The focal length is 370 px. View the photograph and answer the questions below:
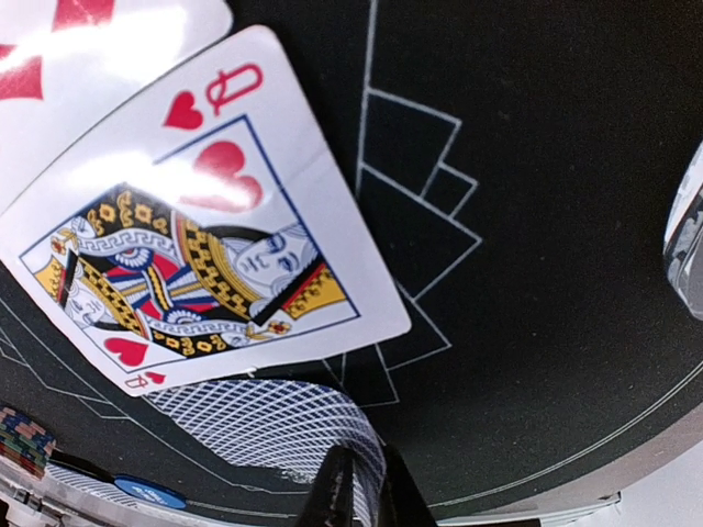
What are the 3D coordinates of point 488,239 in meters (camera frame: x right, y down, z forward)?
(0.022, -0.003, 0.060)

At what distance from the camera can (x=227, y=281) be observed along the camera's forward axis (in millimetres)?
64

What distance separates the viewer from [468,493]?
162 mm

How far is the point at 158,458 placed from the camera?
0.138 meters

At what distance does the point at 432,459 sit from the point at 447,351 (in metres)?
0.070

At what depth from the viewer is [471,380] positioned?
8.8 centimetres

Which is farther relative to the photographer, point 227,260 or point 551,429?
point 551,429

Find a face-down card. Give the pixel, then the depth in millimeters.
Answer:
(265, 423), 101 millimeters

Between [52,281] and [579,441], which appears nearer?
[52,281]

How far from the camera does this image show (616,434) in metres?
0.126

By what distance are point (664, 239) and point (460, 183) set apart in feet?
0.161

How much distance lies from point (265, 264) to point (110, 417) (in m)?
0.112

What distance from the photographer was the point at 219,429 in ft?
0.356

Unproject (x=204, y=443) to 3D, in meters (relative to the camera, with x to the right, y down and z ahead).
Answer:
(-0.056, 0.067, 0.119)

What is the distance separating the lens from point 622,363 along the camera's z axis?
88 mm

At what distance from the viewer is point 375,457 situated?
0.083 m

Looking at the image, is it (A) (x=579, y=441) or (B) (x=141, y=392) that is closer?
(B) (x=141, y=392)

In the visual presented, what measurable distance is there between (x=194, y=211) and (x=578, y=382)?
10.8 centimetres
